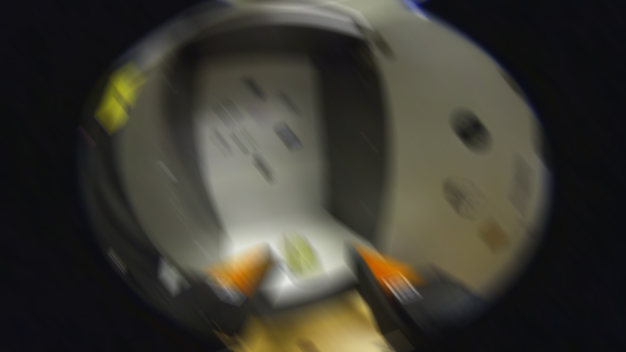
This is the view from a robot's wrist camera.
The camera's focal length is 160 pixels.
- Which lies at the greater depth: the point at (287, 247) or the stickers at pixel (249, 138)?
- Of the two, the point at (287, 247) and the stickers at pixel (249, 138), the farther is the stickers at pixel (249, 138).
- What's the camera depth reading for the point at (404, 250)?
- In this image, the depth of the point at (404, 250) is roughly 8.8 inches.
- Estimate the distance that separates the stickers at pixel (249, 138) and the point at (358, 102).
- The direct distance between the stickers at pixel (249, 138) and the point at (358, 102) works out to 11.8 inches.
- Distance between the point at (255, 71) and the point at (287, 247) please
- The point at (255, 71) and the point at (287, 247) are 22.2 inches apart.
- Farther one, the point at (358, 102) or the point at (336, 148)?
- Given the point at (358, 102) and the point at (336, 148), the farther one from the lens is the point at (336, 148).
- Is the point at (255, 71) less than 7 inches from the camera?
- No.
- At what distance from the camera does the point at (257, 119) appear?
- The point at (257, 119) is at a depth of 15.5 inches.
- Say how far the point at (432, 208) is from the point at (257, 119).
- Straight-line distance, the point at (432, 208) to the point at (257, 119): 18.1 inches.
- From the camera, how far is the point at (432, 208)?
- In this image, the depth of the point at (432, 208) is roughly 6.9 inches.
